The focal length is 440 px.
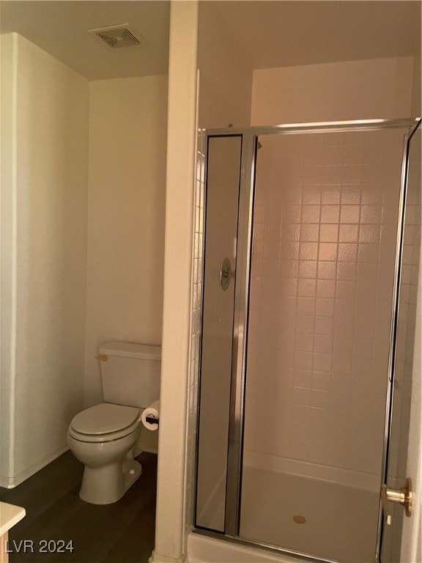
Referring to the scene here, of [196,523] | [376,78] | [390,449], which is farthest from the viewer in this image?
[376,78]

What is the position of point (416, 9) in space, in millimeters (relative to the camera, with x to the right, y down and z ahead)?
(859, -1137, 1849)

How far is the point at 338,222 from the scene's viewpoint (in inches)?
102

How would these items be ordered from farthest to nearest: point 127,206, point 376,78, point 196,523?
point 127,206 → point 376,78 → point 196,523

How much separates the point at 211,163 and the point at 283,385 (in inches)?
58.9

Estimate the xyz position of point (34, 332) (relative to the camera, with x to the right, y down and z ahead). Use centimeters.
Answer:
(-103, 30, 257)

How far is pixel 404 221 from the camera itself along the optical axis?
1.69 meters

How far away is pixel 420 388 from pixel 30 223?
224 cm

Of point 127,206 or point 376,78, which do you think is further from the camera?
point 127,206

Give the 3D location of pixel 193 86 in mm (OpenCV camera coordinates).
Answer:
(-70, -786, 1788)

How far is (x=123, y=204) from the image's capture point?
9.57 feet

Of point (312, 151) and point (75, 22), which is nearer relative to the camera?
point (75, 22)

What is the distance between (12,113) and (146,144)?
0.81m

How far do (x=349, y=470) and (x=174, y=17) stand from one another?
256 cm

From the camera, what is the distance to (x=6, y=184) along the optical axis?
2.35 meters

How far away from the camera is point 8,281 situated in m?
2.39

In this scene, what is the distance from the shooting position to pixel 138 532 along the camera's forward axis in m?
2.13

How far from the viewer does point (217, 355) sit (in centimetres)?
208

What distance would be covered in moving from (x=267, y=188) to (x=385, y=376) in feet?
4.28

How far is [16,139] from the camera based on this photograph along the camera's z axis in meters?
2.34

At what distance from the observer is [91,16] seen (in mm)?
2061

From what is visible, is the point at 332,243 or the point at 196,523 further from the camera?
the point at 332,243

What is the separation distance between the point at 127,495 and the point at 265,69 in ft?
8.49
